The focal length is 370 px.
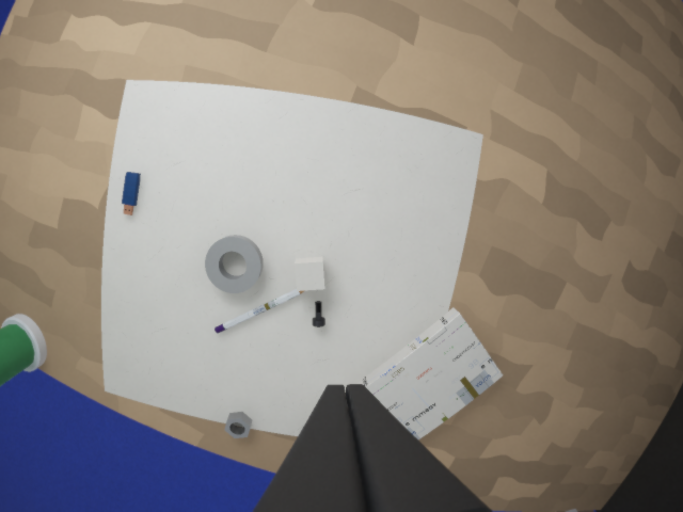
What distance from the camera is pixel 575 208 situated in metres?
0.432

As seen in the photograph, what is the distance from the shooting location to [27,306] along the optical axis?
40.1 cm

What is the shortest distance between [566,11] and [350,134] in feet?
1.271

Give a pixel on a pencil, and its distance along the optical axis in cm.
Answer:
(257, 310), 41.6 cm

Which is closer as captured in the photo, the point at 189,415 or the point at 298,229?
the point at 298,229

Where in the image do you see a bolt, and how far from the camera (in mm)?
(318, 316), 418 mm

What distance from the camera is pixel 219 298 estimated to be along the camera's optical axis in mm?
418

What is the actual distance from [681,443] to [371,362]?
2.334 feet

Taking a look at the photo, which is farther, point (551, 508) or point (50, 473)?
point (50, 473)

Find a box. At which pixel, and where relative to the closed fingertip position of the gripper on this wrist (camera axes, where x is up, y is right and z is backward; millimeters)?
(433,376), offset (-98, 114, -309)

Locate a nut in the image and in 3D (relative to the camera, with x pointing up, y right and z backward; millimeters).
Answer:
[237, 430], at (-235, -136, -442)

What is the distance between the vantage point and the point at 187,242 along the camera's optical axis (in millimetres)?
404

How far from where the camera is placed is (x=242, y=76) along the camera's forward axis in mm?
377

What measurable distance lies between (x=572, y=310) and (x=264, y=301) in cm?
42.7

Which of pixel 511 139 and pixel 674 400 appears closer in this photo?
pixel 511 139

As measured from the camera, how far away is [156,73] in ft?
1.201

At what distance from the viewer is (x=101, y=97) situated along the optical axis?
36.4 cm

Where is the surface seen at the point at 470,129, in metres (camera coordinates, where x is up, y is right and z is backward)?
(0.149, 0.155, -0.405)

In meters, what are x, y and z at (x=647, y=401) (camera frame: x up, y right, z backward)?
(-0.281, 0.608, -0.512)

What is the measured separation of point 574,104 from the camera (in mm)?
407

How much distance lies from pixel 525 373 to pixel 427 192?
0.298 metres

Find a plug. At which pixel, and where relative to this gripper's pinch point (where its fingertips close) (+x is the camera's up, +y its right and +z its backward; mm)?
[130,192], offset (124, -247, -259)
